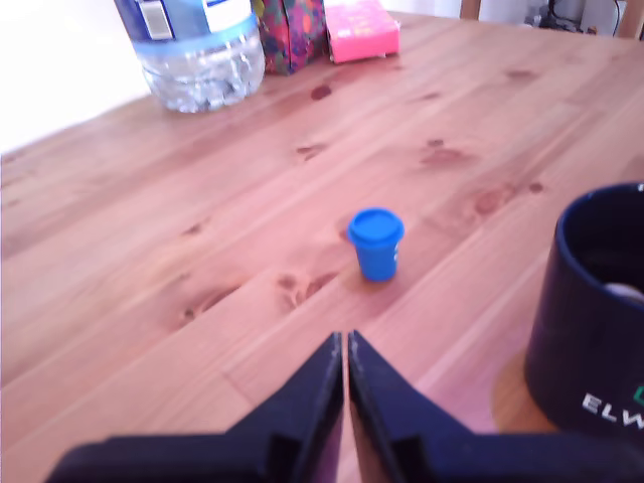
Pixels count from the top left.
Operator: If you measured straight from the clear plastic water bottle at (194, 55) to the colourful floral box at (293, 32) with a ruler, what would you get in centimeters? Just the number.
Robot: 14.9
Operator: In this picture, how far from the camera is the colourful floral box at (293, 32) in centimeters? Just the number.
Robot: 59.7
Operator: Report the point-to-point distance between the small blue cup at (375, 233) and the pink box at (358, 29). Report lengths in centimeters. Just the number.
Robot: 43.4
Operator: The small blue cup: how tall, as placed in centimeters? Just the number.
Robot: 4.1
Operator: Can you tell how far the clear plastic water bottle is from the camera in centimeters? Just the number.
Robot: 51.4
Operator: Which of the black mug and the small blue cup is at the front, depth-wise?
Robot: black mug
